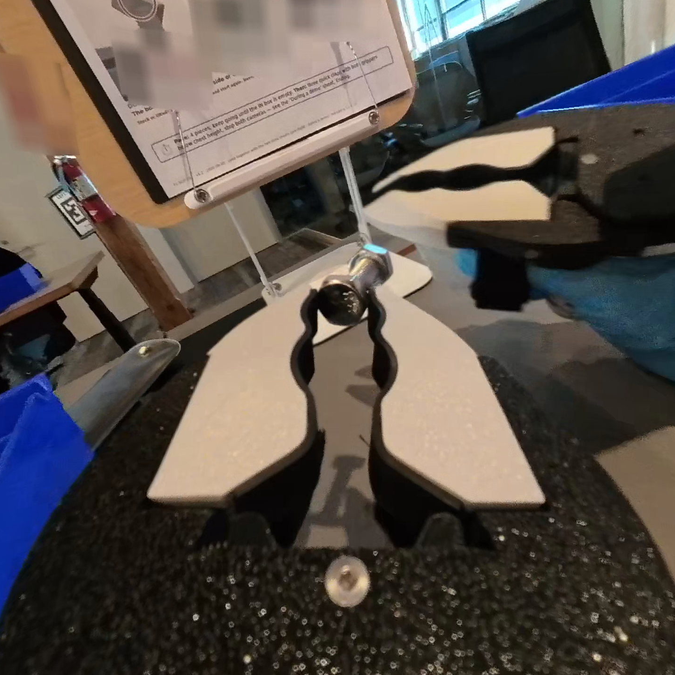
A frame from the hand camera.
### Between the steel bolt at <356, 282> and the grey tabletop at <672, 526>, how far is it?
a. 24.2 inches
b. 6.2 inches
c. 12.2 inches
b. 6.2 inches

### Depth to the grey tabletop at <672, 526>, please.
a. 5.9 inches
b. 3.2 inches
a. 5.9 inches

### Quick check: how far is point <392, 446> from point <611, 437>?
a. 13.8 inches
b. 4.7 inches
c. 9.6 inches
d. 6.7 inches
d. 6.7 inches

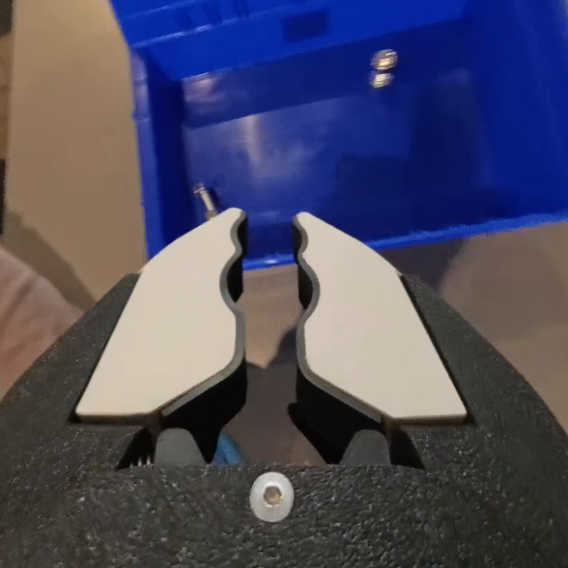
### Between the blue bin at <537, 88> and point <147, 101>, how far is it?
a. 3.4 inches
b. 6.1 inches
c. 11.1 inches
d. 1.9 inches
c. 11.1 inches

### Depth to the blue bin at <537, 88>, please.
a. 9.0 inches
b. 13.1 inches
a. 9.0 inches

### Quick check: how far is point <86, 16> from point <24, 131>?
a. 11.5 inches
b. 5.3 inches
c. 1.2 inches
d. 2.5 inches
b. 5.3 inches

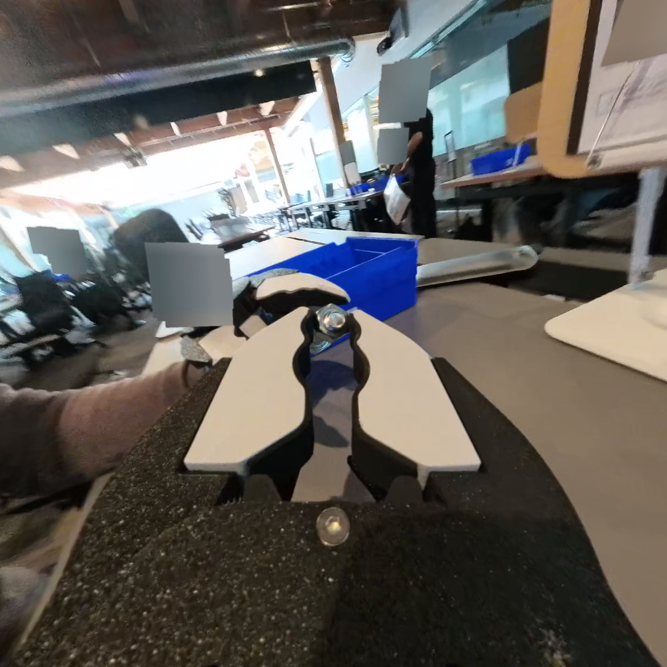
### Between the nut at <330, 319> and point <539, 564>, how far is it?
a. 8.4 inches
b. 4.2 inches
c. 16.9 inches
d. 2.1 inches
b. 4.2 inches

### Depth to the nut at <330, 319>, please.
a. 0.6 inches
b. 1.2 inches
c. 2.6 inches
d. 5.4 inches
d. 5.4 inches

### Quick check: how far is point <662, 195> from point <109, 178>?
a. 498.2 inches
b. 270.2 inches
b. 270.2 inches

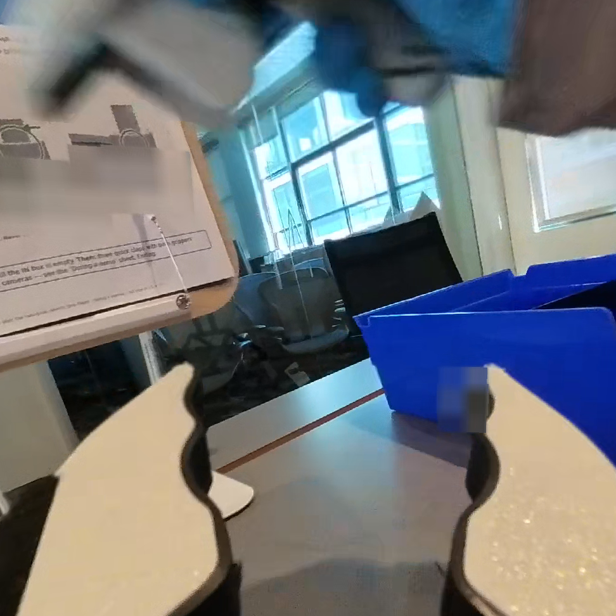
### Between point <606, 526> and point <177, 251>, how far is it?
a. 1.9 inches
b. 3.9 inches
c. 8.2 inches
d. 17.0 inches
d. 17.0 inches

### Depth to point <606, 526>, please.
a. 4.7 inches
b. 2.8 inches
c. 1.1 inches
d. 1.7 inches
b. 2.8 inches

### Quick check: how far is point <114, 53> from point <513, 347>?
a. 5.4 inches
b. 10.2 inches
b. 10.2 inches

